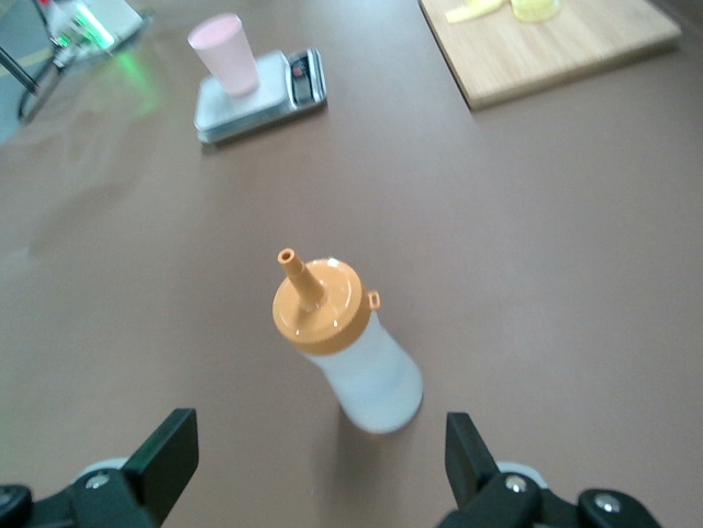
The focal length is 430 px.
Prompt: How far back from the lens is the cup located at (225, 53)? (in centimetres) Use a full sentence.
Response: The distance from the camera to the cup located at (225, 53) is 56.6 cm.

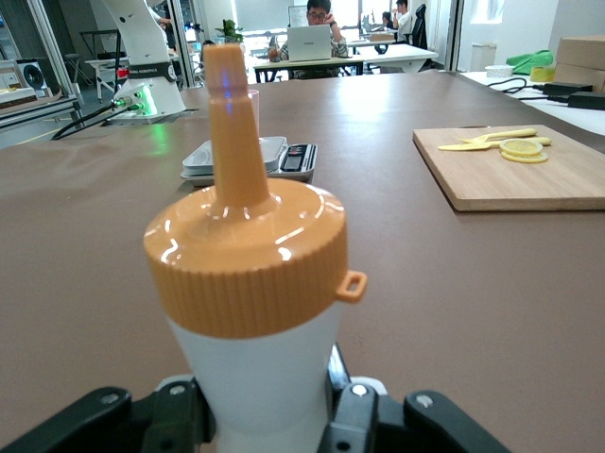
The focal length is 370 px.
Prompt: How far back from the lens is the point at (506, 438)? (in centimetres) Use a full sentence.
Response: The distance from the camera to the point at (506, 438) is 19.3 cm.

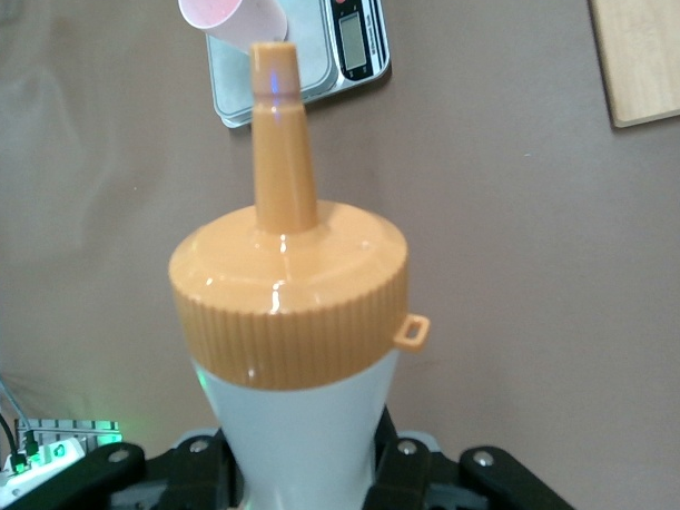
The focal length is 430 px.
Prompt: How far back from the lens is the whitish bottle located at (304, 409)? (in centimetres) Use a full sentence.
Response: The distance from the camera to the whitish bottle located at (304, 409) is 9.0 cm.

